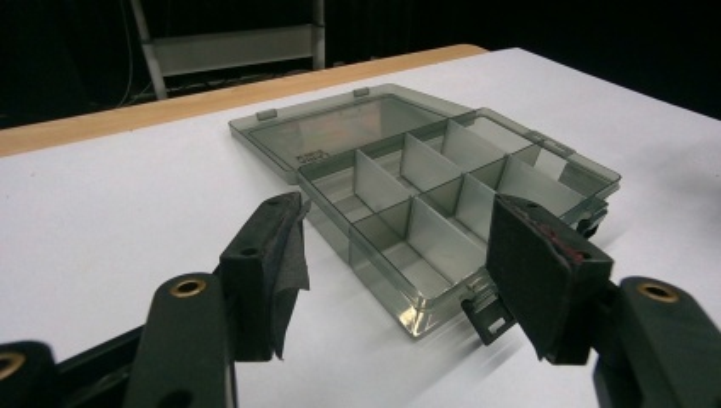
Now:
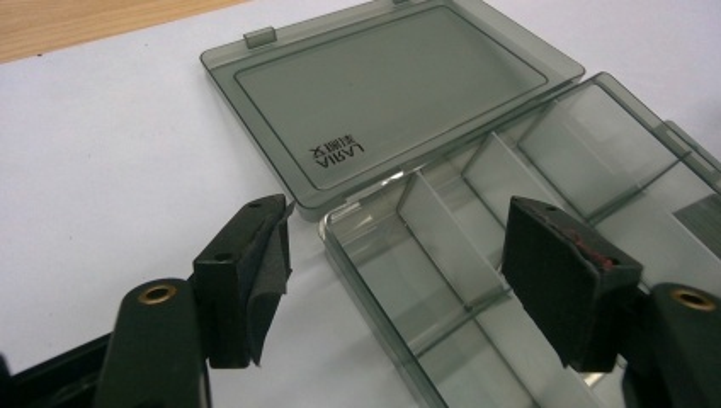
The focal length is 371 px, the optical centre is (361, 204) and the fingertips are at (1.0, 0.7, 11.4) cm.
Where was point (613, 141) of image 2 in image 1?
[493, 139]
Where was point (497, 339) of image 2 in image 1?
[426, 254]
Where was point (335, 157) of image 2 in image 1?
[311, 159]
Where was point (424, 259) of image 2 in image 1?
[373, 216]
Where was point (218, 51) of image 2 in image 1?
[240, 121]
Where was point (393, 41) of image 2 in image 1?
[355, 114]
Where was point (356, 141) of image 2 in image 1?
[324, 152]
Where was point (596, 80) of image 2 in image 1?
[480, 113]
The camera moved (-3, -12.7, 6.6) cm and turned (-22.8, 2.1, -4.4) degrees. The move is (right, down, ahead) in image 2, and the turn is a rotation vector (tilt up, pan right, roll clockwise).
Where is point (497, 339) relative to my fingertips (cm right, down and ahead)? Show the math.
Same point in image 1: (426, 254)
Lens distortion: small
Without the rotation = (426, 254) rotated by (22.8, -2.1, 4.4) degrees = (415, 109)
Shift in y = 109 - 339 = -230 px
Pixels from centre = 109 - 204 = -95 px
Depth = (focal length * move down - pixels from centre * move ahead) / shift = (371 * (-12.7) - (-95) * 6.6) / (-230) = (-4711.7 - (-627)) / (-230) = -4084.7 / (-230) = 17.8 cm
Right of the camera = (x - centre x) * depth / focal length = (497 - 361) * 17.8 / 371 = 6.5 cm
Down from the camera = (y - centre y) * depth / focal length = (339 - 204) * 17.8 / 371 = 6.5 cm
Offset = (right, down, depth) - fingertips = (6.5, 6.5, 17.8) - (1.0, 0.7, 11.4) = (5.5, 5.8, 6.4) cm
Would the fingertips close on that exact spot? no
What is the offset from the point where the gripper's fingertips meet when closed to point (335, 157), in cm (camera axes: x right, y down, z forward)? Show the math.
Same point in image 1: (311, 159)
Lens distortion: small
Without the rotation = (311, 159) rotated by (22.8, -2.1, 4.4) degrees = (299, -14)
Shift in y = -14 - 157 = -171 px
Pixels from centre = -14 - 204 = -218 px
Depth = (focal length * move down - pixels from centre * move ahead) / shift = (371 * (-12.7) - (-218) * 6.6) / (-171) = (-4711.7 - (-1438.8)) / (-171) = -3272.9 / (-171) = 19.1 cm
Right of the camera = (x - centre x) * depth / focal length = (335 - 361) * 19.1 / 371 = -1.3 cm
Down from the camera = (y - centre y) * depth / focal length = (157 - 204) * 19.1 / 371 = -2.4 cm
Offset = (right, down, depth) - fingertips = (-1.3, -2.4, 19.1) - (1.0, 0.7, 11.4) = (-2.3, -3.1, 7.7) cm
Would the fingertips close on that exact spot? no
